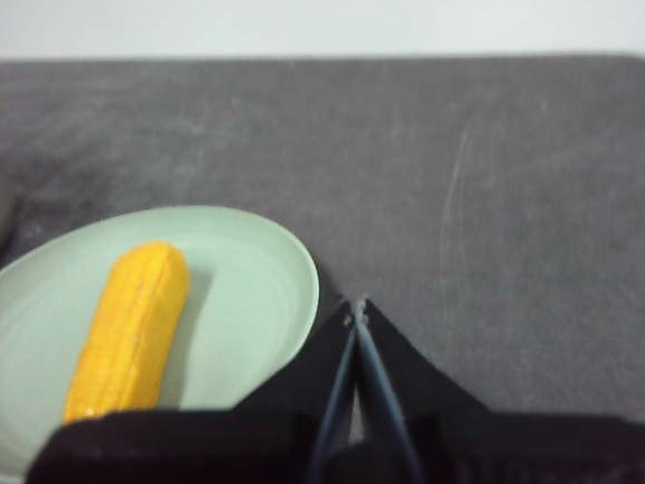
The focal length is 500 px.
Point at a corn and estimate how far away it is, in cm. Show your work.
Pixel: (131, 331)
Edge pixels: (91, 326), (170, 348)
Size in pixels = sqrt((170 - 91)^2 + (348 - 326)^2) = 82 px
Real size: about 3.9 cm
Depth = focal length * real size / size in pixels = 500 * 3.9 / 82 = 23.8 cm
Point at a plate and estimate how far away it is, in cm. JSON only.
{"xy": [259, 284], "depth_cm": 31.6}
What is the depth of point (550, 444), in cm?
5.4
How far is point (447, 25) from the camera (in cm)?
71.7
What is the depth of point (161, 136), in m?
0.524
